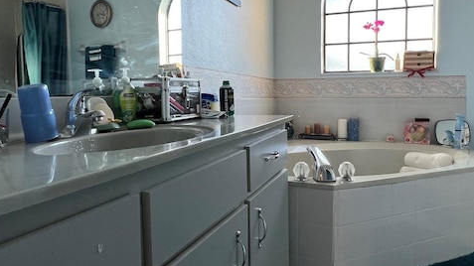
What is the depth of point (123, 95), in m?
1.27
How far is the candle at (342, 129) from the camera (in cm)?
277.5
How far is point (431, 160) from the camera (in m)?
2.20
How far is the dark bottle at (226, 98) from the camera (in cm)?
165.1
